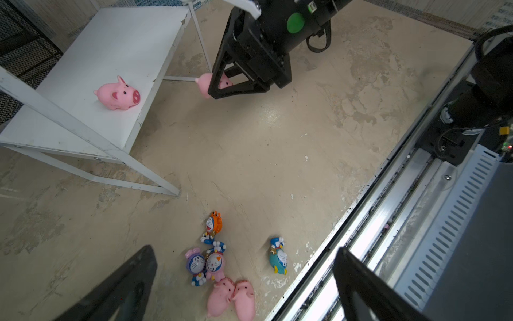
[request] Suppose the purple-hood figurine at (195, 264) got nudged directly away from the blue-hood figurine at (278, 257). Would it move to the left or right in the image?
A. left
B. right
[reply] A
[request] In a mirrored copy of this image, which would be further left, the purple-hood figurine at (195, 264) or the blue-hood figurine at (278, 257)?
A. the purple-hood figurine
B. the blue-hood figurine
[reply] B
